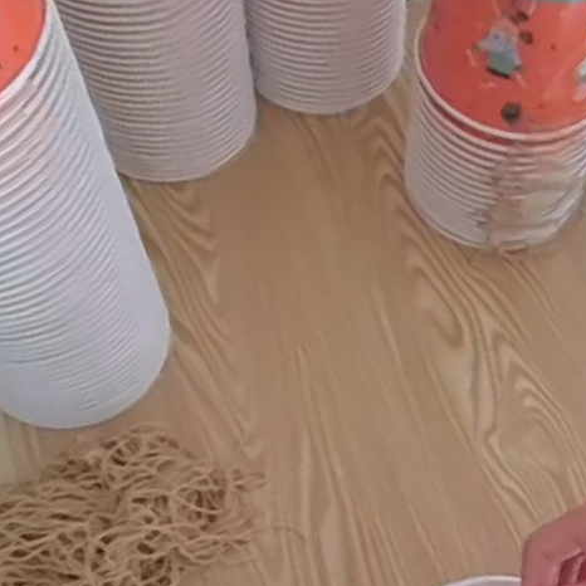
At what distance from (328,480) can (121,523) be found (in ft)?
0.54

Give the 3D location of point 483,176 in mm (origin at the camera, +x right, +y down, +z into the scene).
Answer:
(157, -93, 697)

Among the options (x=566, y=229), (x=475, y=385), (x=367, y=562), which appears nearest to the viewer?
(x=367, y=562)

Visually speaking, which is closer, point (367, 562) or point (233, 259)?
point (367, 562)

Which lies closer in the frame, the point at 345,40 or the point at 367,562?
the point at 367,562

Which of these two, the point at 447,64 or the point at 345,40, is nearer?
the point at 447,64

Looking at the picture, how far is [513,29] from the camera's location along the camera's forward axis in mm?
582

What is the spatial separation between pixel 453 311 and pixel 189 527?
0.30 m

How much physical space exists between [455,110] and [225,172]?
0.826 feet

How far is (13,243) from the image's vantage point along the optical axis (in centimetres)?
52.6

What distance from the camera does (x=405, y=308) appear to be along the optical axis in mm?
728

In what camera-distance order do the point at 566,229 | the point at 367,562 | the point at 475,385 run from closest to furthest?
the point at 367,562
the point at 475,385
the point at 566,229

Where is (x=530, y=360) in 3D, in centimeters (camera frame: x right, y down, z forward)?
(20.3, 5.8, 69.8)

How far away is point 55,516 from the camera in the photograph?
600mm

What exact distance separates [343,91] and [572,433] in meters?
0.41

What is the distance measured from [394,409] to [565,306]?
0.18 metres

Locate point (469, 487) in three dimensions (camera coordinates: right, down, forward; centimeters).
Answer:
(14.1, 15.5, 64.1)

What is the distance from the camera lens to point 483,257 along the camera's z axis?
29.68 inches

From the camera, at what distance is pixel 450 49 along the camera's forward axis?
2.072 feet

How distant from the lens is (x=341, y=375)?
0.70 m

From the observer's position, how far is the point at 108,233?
0.61 metres

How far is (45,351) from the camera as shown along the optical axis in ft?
1.97

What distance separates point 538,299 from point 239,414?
28.1cm
